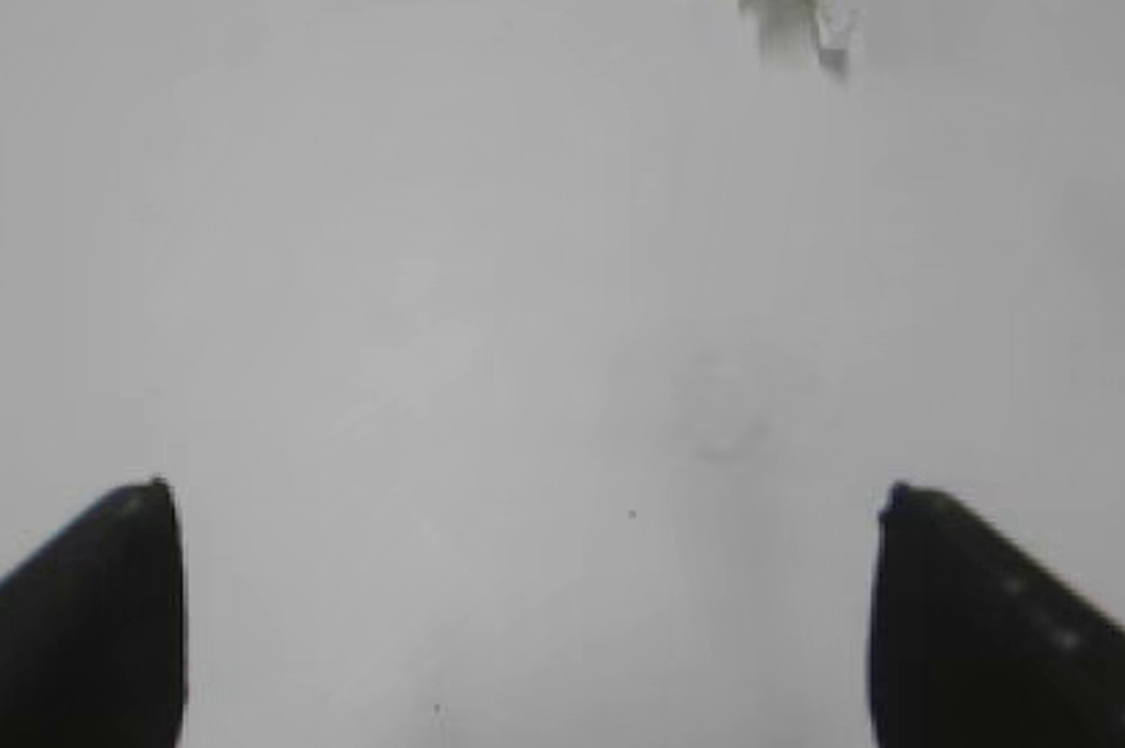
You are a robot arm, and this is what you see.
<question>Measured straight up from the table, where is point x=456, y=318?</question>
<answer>Its height is 0.000 m.</answer>
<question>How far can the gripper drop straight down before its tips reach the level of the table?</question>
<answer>The drop is 0.193 m.</answer>
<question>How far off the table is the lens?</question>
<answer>It's 0.317 m up.</answer>
